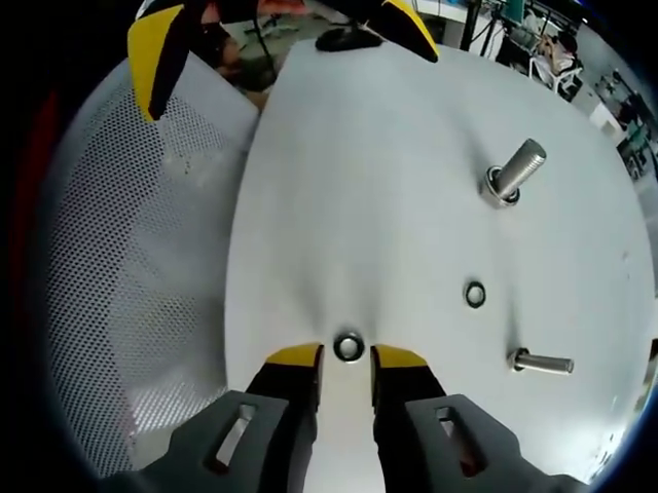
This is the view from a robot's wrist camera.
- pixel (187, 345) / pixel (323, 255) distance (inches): 5.2
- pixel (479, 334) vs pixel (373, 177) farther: pixel (373, 177)
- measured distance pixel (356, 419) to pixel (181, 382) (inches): 5.6
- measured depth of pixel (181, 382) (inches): 4.7
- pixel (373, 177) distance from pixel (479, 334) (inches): 5.4
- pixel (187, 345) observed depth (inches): 5.2
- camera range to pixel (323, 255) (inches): 5.6
